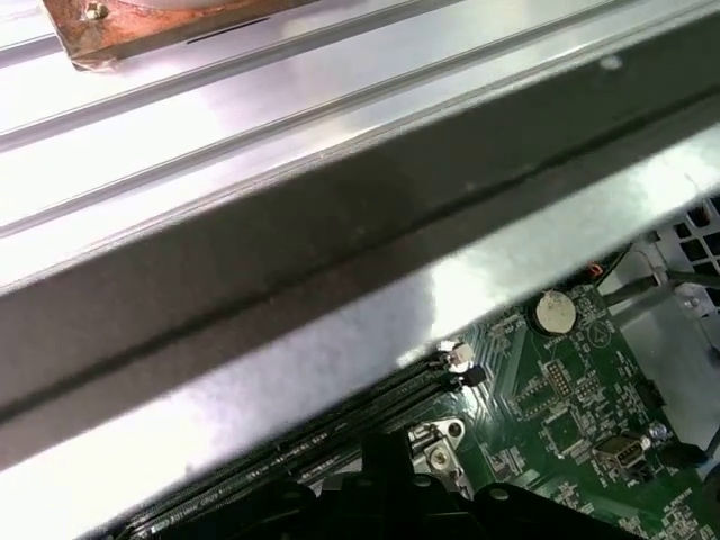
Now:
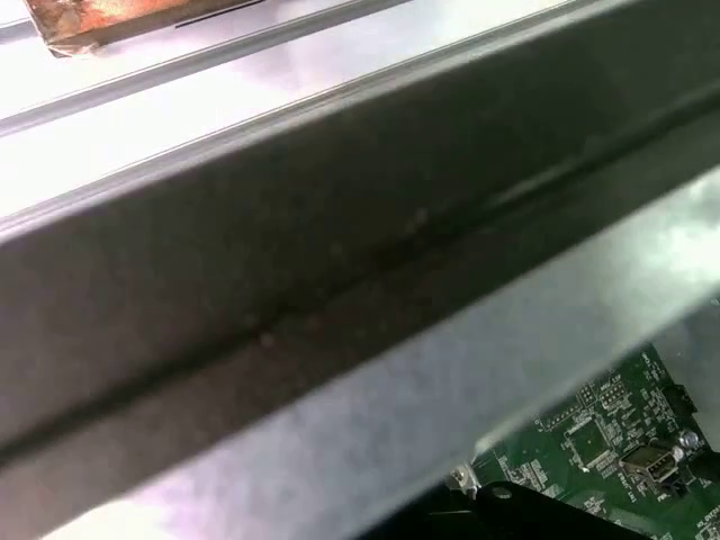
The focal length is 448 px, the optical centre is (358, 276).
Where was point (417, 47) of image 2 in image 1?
[413, 62]
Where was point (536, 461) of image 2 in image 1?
[514, 448]
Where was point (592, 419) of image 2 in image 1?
[568, 410]
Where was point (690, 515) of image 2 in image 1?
[657, 500]
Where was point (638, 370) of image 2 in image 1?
[612, 366]
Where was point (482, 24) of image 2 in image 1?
[474, 40]
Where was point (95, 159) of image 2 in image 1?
[112, 164]
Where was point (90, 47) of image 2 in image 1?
[110, 62]
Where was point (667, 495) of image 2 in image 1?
[636, 482]
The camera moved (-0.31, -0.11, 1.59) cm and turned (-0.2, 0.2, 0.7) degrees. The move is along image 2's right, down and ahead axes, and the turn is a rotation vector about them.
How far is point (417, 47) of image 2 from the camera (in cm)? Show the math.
Same point in image 1: (413, 62)
Lens distortion: small
With the camera's turn undone = (413, 62) rotated by (0.2, -0.2, -0.7) degrees = (409, 60)
Parallax in y = 60 - 47 = 13 px
Pixels from centre = 60 - 276 = -216 px
Depth = (focal length × move down - pixels from centre × move ahead) / parallax = (448 × (-0.11) - (-216) × 1.59) / 13 = (-49.28 - (-343.44)) / 13 = 294.16 / 13 = 22.6 cm
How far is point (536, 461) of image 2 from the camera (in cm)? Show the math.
Same point in image 1: (514, 448)
Lens distortion: small
With the camera's turn undone = (514, 448) rotated by (0.2, -0.2, -0.7) degrees = (514, 444)
Parallax in x = 514 - 536 = -22 px
Pixels from centre = 514 - 358 = 156 px
Depth = (focal length × move right - pixels from centre × move ahead) / parallax = (448 × (-0.31) - 156 × 1.59) / (-22) = (-138.88 - 248.04) / (-22) = -386.92 / (-22) = 17.6 cm
